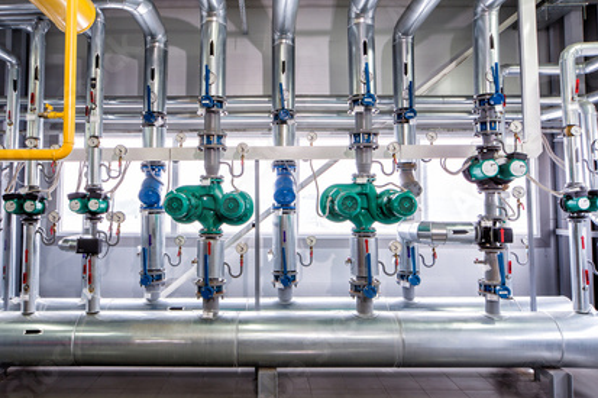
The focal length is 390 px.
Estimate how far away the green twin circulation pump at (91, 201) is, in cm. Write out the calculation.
Opposite edges: (68, 202), (109, 202)
True size ≈ 33.1 cm
Apparent size = 109 - 68 = 41 px
Depth = focal length × true size / apparent size = 390 × 33.1 / 41 = 314.9 cm
